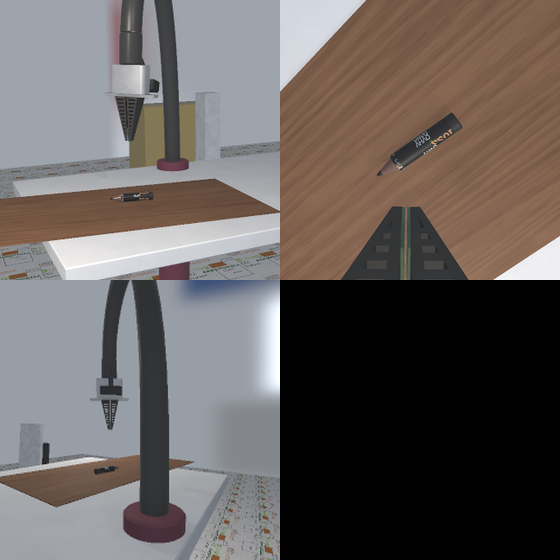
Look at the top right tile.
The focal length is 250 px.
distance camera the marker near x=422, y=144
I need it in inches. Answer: 8.4in
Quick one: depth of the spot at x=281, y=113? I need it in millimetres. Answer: 224mm
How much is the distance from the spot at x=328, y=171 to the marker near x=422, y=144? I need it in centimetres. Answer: 9.8cm
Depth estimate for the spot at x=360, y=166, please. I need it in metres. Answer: 0.237m
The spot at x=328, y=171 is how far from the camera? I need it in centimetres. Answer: 23.9cm
